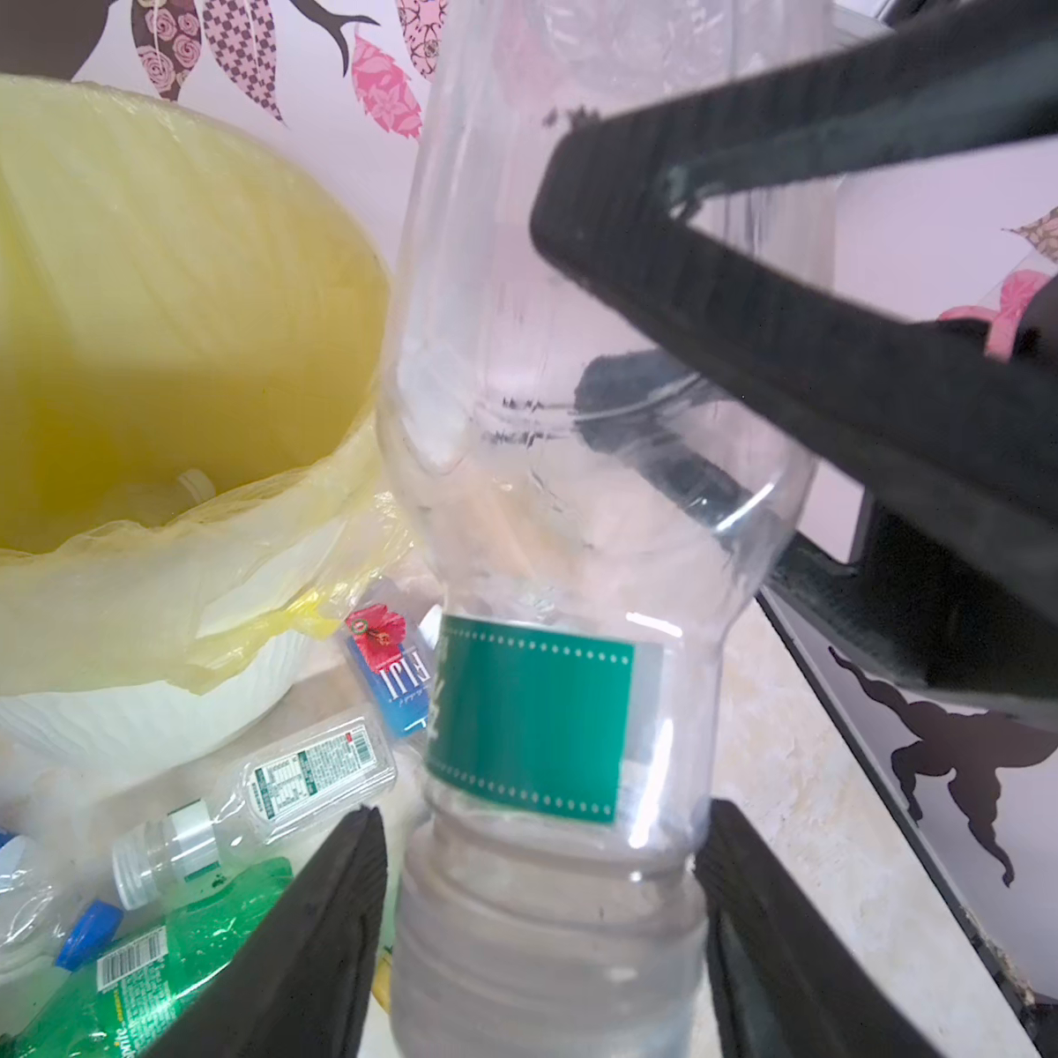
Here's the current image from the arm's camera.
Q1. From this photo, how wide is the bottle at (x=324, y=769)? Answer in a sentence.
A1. Measured across, the bottle at (x=324, y=769) comes to 5.1cm.

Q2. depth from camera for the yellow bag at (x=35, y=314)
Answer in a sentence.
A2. The z-distance from the camera to the yellow bag at (x=35, y=314) is 35.1cm.

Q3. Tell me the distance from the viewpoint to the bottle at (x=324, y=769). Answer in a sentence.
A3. From where the picture was taken, the bottle at (x=324, y=769) is about 38.4cm away.

